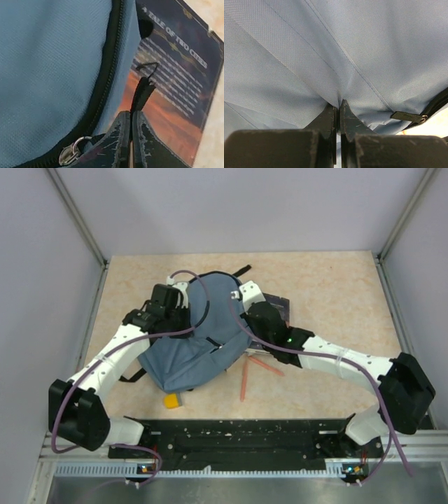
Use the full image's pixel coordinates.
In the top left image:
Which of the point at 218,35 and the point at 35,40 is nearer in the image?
the point at 35,40

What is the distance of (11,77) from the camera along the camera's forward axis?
198 mm

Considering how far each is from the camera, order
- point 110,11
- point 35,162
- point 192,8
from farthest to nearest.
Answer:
point 192,8
point 110,11
point 35,162

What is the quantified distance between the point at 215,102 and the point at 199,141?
61mm

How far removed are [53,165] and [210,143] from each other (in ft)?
0.702

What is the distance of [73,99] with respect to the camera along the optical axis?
0.212 meters

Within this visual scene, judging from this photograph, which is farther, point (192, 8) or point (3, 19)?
point (192, 8)

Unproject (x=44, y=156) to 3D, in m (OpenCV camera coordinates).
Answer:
(-0.041, 0.045, 0.202)

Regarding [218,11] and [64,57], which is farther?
[218,11]

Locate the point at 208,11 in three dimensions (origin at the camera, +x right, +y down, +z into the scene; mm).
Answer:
(125, -94, 391)

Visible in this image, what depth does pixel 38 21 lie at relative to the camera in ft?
0.680

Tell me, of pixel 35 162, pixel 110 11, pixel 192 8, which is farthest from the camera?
pixel 192 8

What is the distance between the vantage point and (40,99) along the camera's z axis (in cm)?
20.4

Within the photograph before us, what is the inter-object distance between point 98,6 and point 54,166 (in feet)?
0.364

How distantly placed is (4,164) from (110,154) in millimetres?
122

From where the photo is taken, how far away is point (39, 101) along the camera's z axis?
204 millimetres

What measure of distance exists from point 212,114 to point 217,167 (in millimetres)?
60

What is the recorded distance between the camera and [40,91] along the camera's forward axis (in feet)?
0.669

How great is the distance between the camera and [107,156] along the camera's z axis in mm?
91

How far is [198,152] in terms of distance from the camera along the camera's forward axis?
1.133ft

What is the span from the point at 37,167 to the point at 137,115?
92mm

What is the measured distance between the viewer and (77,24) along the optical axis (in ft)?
0.702

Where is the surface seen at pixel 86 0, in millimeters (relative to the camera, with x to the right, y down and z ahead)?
(-17, -58, 218)
